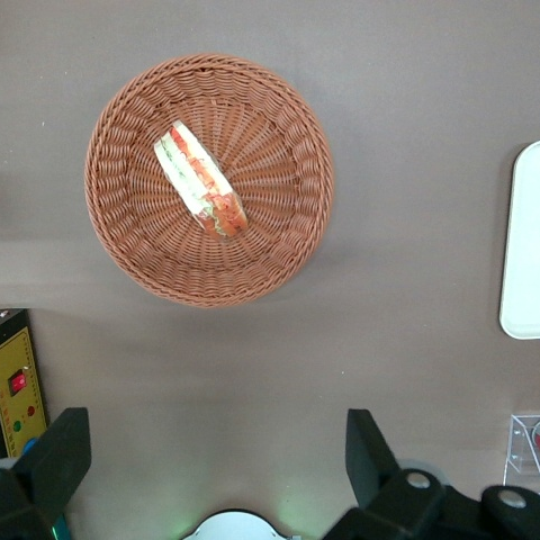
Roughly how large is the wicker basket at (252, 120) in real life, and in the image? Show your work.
Physical size ≈ 28.9 cm
Edge pixels: (209, 55), (209, 306)
Apparent size = 306 - 55 = 251 px
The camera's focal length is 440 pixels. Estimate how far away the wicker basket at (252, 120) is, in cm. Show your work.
Distance from the camera = focal length * physical size / apparent size = 440 * 28.9 / 251 = 50.7 cm
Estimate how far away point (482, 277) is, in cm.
59.0
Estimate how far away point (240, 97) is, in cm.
52.1
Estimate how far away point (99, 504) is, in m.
0.707
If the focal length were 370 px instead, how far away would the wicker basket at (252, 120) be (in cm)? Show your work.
Distance from the camera = focal length * physical size / apparent size = 370 * 28.9 / 251 = 42.6 cm
